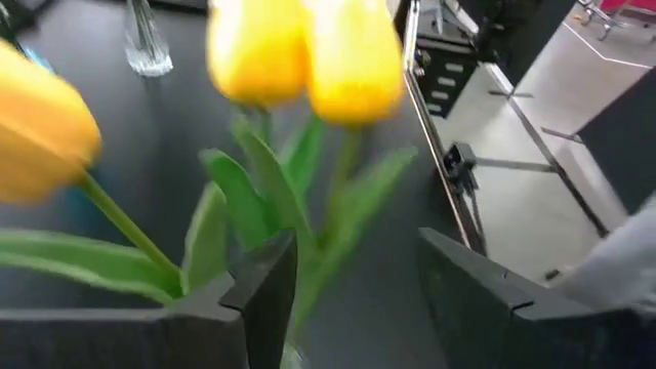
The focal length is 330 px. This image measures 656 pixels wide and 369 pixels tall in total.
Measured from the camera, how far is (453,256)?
0.082 m

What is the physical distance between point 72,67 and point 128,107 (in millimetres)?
134

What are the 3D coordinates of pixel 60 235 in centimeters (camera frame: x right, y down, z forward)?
(-29.1, 5.2, 35.5)

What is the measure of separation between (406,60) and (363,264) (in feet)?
1.755

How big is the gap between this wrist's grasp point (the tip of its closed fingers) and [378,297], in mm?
308

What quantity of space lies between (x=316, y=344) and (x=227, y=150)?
0.295 meters

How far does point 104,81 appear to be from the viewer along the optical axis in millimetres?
522

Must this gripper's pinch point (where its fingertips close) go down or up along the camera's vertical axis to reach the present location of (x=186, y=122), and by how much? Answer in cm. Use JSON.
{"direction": "up", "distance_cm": 11.8}

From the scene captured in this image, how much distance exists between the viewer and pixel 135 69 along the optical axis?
548 mm

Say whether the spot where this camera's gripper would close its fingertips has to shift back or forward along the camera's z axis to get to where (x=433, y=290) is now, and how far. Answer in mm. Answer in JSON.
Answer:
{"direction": "back", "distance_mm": 19}

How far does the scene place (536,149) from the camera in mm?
2330

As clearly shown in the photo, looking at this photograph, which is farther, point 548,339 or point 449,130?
point 449,130

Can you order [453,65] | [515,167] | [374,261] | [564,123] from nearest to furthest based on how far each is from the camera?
[374,261], [453,65], [515,167], [564,123]

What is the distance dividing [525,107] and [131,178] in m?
2.975

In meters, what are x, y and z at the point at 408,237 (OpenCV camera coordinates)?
(0.108, 0.069, 0.460)

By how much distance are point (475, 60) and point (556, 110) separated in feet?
8.102

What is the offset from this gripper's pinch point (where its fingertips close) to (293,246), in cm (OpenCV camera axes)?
(-2.1, -0.2, -1.3)

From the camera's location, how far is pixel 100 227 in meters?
0.371

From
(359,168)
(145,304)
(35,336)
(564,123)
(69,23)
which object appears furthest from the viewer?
(564,123)

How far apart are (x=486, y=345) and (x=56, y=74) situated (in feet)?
2.188

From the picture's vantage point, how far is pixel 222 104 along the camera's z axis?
0.548m

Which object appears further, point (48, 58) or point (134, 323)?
point (48, 58)

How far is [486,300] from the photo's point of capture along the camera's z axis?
0.067 meters

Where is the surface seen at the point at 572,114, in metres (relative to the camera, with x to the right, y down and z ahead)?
(2.038, -0.614, 2.765)

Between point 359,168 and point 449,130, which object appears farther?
point 449,130

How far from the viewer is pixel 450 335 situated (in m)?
0.082

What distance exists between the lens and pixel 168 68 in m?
0.577
